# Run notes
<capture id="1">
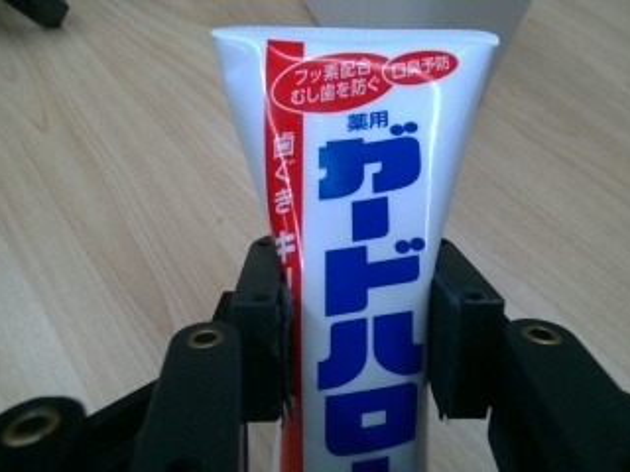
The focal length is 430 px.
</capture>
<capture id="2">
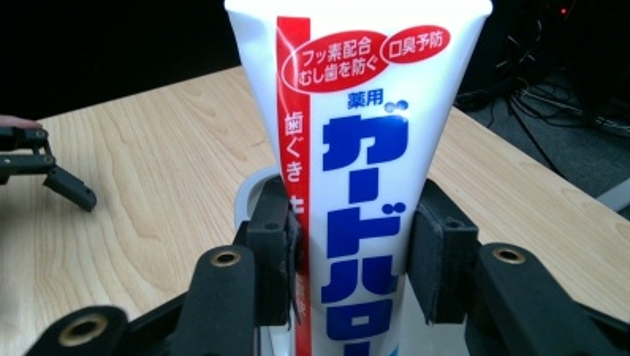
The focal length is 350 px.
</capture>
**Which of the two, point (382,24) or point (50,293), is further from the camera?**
point (50,293)

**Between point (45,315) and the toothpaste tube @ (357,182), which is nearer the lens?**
the toothpaste tube @ (357,182)

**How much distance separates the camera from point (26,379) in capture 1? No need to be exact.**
17 centimeters

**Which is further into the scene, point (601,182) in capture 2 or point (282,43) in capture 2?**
point (601,182) in capture 2

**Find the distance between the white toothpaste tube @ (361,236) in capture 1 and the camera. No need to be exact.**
8 centimeters

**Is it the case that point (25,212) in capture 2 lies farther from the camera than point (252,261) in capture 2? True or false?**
true

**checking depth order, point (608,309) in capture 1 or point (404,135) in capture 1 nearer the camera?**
point (404,135) in capture 1

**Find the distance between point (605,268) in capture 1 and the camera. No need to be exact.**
20 centimeters

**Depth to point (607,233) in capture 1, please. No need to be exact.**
21 centimeters

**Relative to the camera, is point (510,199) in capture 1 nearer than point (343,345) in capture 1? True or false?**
false

